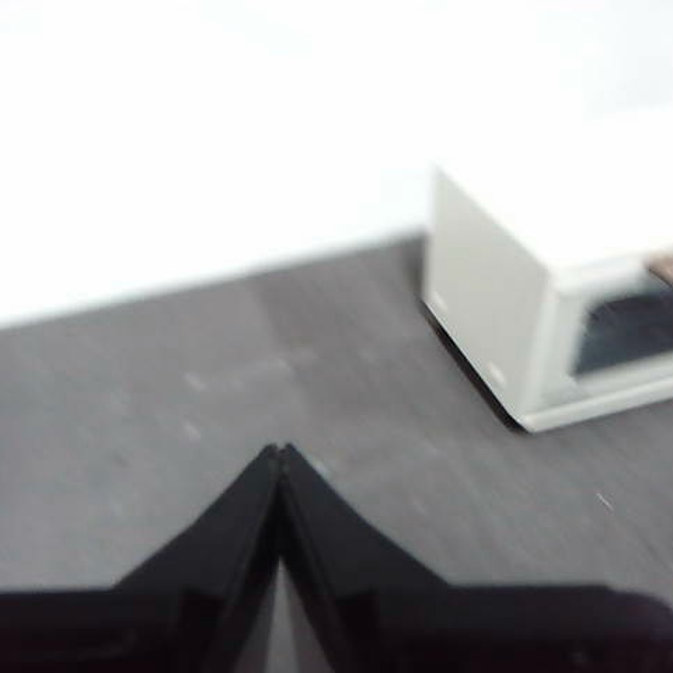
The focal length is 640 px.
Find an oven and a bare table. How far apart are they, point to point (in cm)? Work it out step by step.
Oven: pixel (548, 295), depth ≈ 49.1 cm
Bare table: pixel (100, 421), depth ≈ 67.7 cm
Difference in the image plane ≈ 41.5 cm
Depth difference = 67.7 − 49.1 = 18.6 cm
Distance = √(difference in the image plane² + depth difference²) = √(41.5² + 18.6²) = 45.5 cm
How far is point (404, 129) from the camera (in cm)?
80.7
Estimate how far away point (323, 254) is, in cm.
89.0
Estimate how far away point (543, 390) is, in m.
0.558
